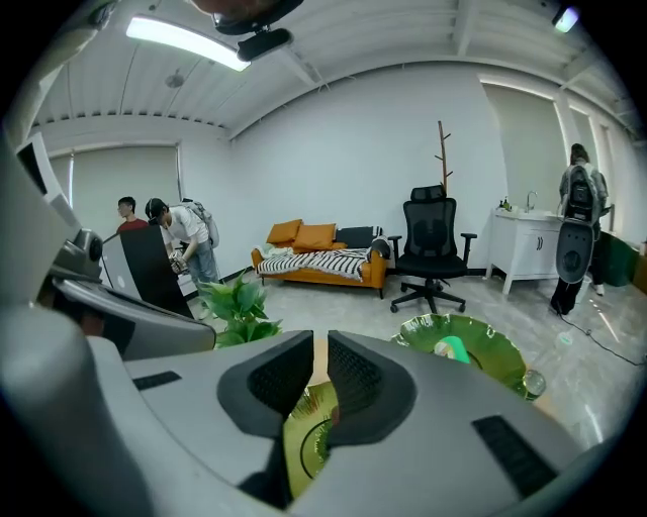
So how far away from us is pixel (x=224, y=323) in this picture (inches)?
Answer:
Around 53.7 in.
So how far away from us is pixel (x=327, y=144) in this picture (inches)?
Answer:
Around 70.1 in.
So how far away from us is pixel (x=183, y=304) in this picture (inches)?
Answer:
Around 39.1 in.
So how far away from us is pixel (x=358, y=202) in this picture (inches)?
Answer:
Around 72.9 in.
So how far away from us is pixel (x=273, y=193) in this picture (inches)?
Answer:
Around 91.9 in.
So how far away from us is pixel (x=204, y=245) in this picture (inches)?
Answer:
Around 57.5 in.
